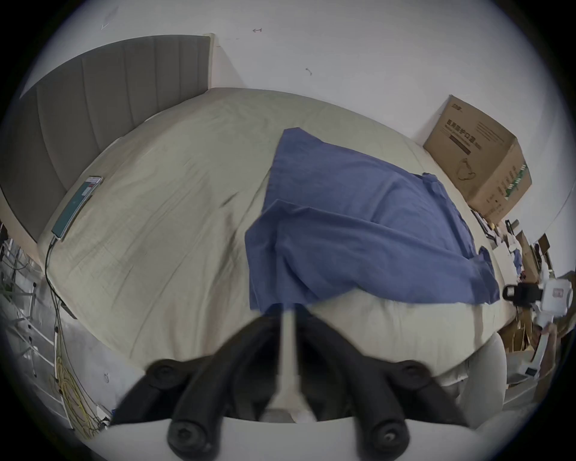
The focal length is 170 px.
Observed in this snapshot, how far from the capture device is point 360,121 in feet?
2.232

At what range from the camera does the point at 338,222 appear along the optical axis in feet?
0.666

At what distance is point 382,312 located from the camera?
0.174 m

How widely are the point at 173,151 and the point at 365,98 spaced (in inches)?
41.36

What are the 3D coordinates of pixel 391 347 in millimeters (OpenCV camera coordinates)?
(123, 138, 148)

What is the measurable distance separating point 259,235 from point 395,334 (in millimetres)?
209

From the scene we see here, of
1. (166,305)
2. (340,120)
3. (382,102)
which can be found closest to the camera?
(166,305)

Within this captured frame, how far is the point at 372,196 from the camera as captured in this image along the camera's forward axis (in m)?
0.296

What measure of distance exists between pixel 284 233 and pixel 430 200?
0.440m

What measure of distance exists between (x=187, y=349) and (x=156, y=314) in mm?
49

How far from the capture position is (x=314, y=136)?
16.22 inches

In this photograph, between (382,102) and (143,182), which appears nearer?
(143,182)

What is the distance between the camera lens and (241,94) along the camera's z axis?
0.625 m

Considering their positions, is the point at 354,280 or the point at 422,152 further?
the point at 422,152

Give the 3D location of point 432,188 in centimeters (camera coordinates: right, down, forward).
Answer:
(41.4, -12.4, 36.7)

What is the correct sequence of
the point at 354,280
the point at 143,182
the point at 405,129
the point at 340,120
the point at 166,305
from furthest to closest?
the point at 405,129 > the point at 340,120 > the point at 143,182 > the point at 354,280 > the point at 166,305

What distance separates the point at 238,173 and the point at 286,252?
6.68 inches

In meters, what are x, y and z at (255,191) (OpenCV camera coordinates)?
(-0.049, -0.059, 0.246)

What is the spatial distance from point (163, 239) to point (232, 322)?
0.424 ft

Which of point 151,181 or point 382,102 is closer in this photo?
point 151,181

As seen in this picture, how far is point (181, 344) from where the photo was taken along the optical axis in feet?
0.385

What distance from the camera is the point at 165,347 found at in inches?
4.34

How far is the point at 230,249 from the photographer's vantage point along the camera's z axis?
0.186 m
